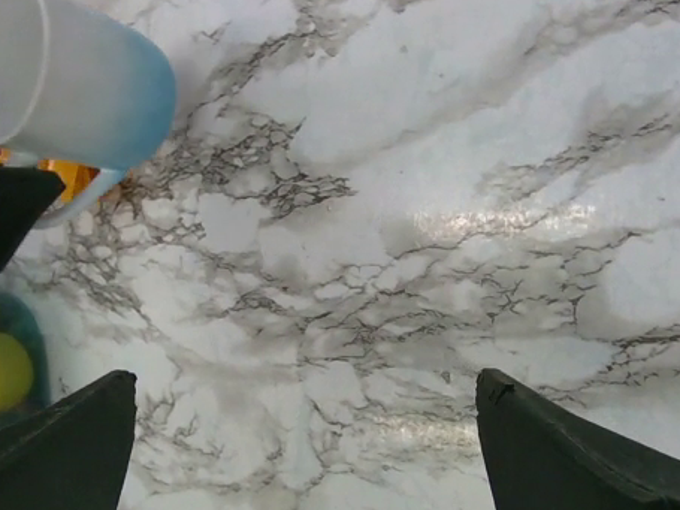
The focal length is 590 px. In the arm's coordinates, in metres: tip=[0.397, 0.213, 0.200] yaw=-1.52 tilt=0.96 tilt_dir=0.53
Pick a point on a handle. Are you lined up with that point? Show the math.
Handle: at (109, 177)
Spot straight below the gripper: (514, 327)
Offset right in the image ≈ -0.238 m
Offset up in the image ≈ 0.091 m
Image right, in the arm's axes = (cos(yaw), sin(yaw)) = (cos(-1.52), sin(-1.52)) = (0.051, -0.999)
Image up, in the arm's axes = (-sin(yaw), cos(yaw)) = (0.999, 0.051)
Move = offset right · image right + offset up · image up = -0.238 · (0.051, -0.999) + 0.091 · (0.999, 0.051) = (0.079, 0.242) m
Goal = tip + move = (0.397, 0.213) + (0.079, 0.242) = (0.476, 0.455) m
Distance to move = √(0.079² + 0.242²) = 0.255 m
Lined up (within 0.02 m)? 0.255 ≥ 0.02, so no
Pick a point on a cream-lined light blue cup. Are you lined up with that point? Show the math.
Cream-lined light blue cup: at (63, 83)
Spot straight below the gripper: (514, 327)
Offset right in the image ≈ -0.187 m
Offset up in the image ≈ 0.125 m
Image right, in the arm's axes = (cos(yaw), sin(yaw)) = (cos(-1.52), sin(-1.52)) = (0.051, -0.999)
Image up, in the arm's axes = (-sin(yaw), cos(yaw)) = (0.999, 0.051)
Move = offset right · image right + offset up · image up = -0.187 · (0.051, -0.999) + 0.125 · (0.999, 0.051) = (0.115, 0.193) m
Goal = tip + move = (0.397, 0.213) + (0.115, 0.193) = (0.512, 0.406) m
Distance to move = √(0.115² + 0.193²) = 0.225 m
Lined up (within 0.02 m)? 0.225 ≥ 0.02, so no
